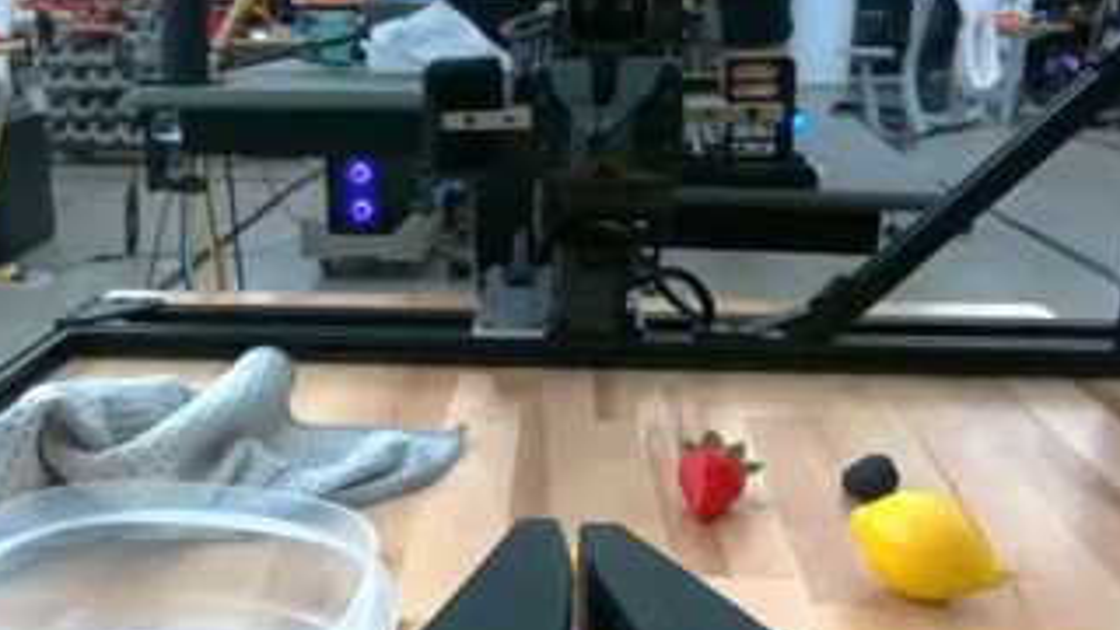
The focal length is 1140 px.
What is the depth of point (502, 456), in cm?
67.0
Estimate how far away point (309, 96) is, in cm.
123.9
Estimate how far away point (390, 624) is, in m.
0.44
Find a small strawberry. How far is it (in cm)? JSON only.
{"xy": [712, 463], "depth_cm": 59.5}
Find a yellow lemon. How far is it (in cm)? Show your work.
Location: (922, 540)
Edges: (900, 490), (948, 598)
Size in pixels = sqrt((948 - 900)^2 + (598 - 490)^2) = 118 px
Physical size: about 5.1 cm
Depth = focal length * physical size / size in pixels = 1140 * 5.1 / 118 = 49.3 cm
